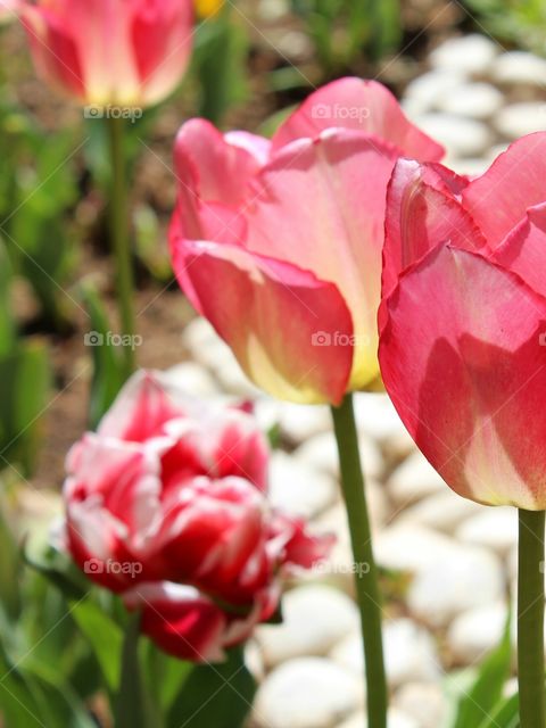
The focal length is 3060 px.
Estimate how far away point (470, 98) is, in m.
1.674
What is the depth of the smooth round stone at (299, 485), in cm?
112.8
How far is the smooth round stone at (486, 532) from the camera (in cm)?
106.4
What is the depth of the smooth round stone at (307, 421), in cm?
123.0
